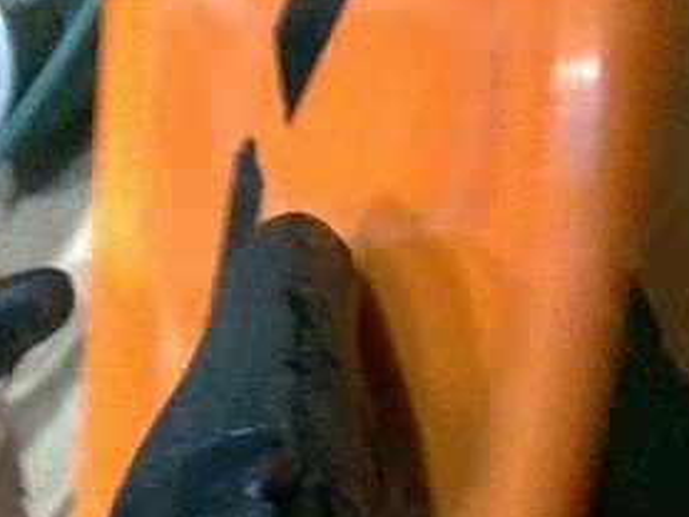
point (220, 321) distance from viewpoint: 7.8 centimeters
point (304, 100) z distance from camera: 12.1 centimeters
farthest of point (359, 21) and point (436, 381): point (359, 21)
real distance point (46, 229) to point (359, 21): 20.8 centimeters
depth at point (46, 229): 29.7 centimeters
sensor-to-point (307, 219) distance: 9.0 centimeters
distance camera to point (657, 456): 6.2 centimeters
